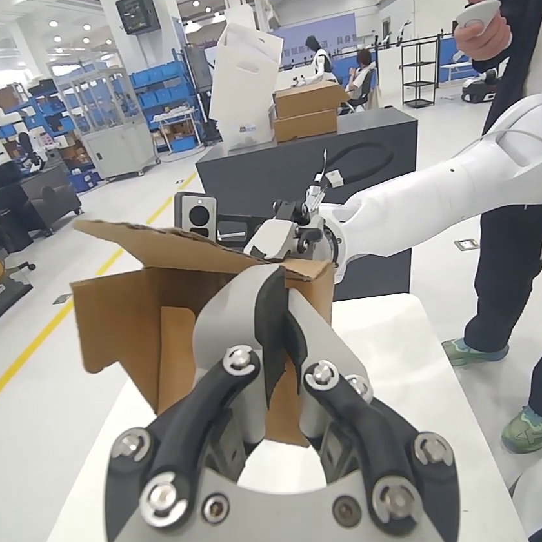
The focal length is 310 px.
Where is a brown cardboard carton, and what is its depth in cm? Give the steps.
Pixel: (324, 120)
Edge pixels: (274, 131), (336, 120)
Span in pixels = sqrt((336 - 274)^2 + (131 - 120)^2) = 63 px
Physical span ≈ 20.9 cm
Distance from the camera = focal length * physical span / span in pixels = 310 * 20.9 / 63 = 102.8 cm
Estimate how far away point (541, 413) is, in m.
0.930
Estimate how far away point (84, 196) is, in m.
4.921
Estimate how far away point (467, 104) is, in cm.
494.9
